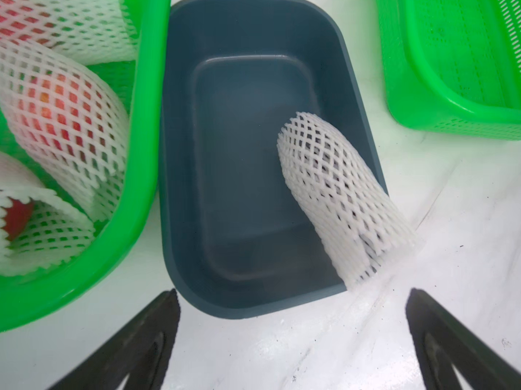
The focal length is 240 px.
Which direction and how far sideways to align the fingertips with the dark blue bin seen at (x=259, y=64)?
1.5 inches left

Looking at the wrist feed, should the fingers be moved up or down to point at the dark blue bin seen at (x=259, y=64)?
up

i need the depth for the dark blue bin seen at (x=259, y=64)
10.7 inches

